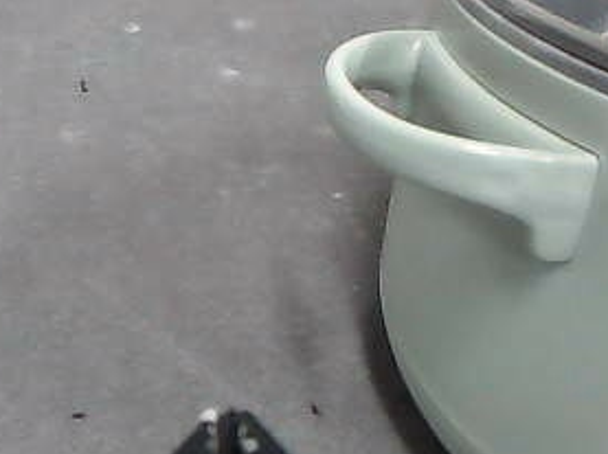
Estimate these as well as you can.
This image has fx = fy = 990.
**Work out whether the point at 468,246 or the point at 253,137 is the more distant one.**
The point at 253,137

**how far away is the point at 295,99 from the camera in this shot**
506mm

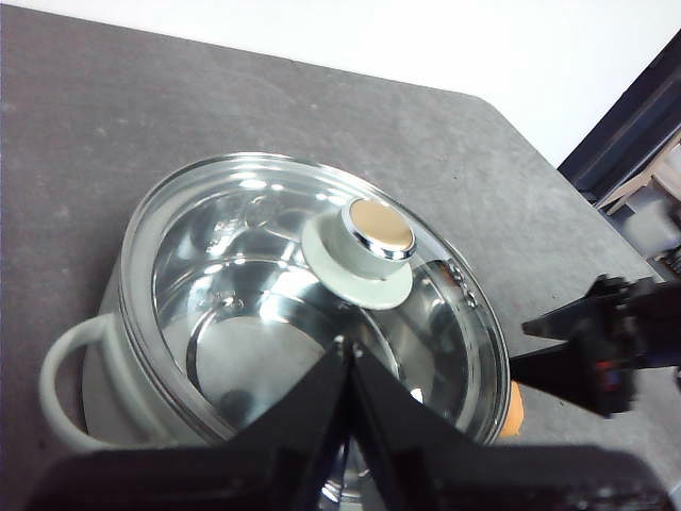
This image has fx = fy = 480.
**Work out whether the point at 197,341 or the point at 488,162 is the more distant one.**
The point at 488,162

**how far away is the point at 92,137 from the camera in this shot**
485mm

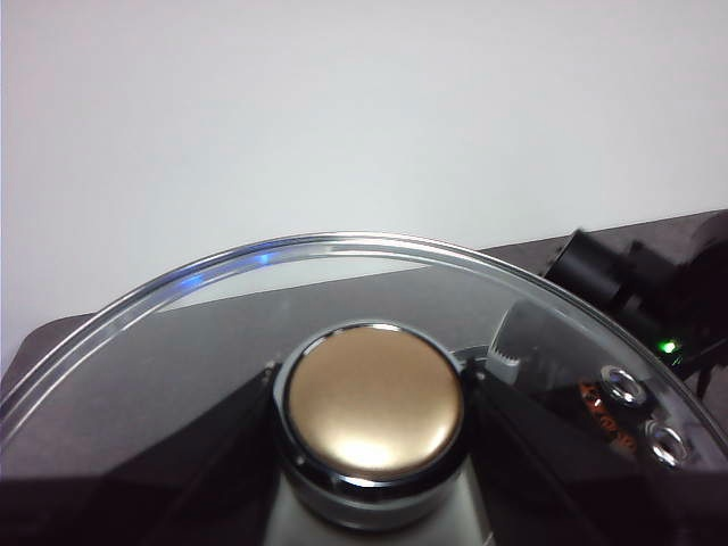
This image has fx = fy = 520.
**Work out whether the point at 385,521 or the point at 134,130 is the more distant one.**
The point at 134,130

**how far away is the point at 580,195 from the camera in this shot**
969mm

